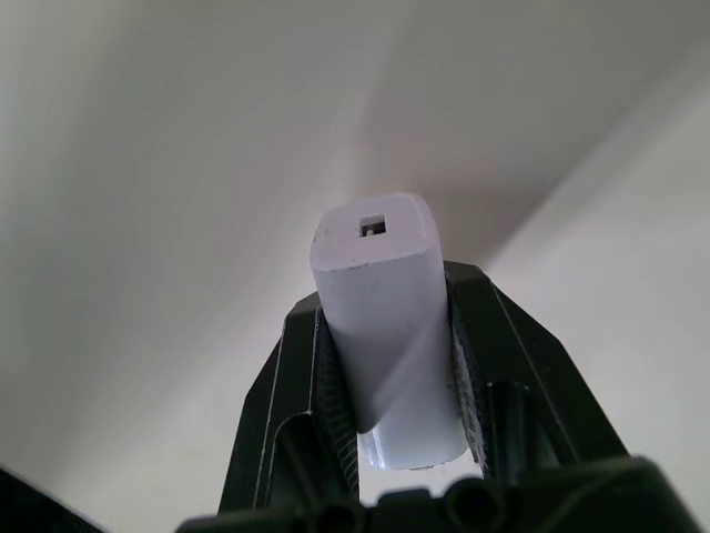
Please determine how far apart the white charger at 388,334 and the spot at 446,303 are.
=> about 0.012 meters
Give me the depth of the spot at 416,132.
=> about 0.101 meters
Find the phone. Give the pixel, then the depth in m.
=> I'd need a view that shows the phone, and this one doesn't.
